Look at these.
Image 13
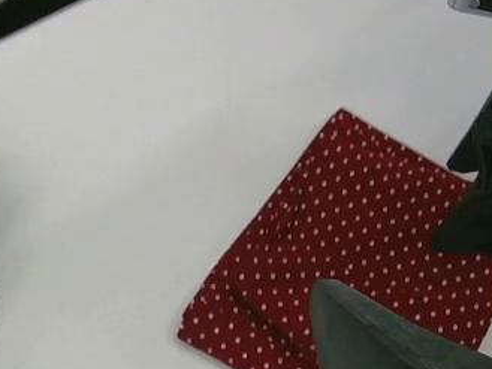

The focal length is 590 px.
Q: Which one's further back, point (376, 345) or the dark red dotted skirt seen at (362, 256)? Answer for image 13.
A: the dark red dotted skirt seen at (362, 256)
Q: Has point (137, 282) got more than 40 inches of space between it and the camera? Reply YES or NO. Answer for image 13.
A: NO
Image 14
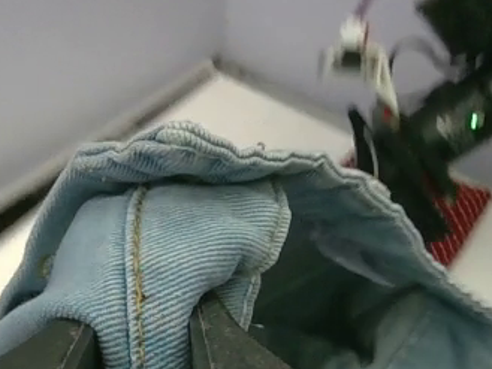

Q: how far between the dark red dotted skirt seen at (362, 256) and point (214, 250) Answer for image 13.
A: 4.8 inches
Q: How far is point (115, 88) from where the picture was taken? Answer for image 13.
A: 22.6 inches
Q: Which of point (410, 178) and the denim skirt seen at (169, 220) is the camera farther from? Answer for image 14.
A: point (410, 178)
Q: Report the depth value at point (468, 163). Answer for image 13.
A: 17.0 inches
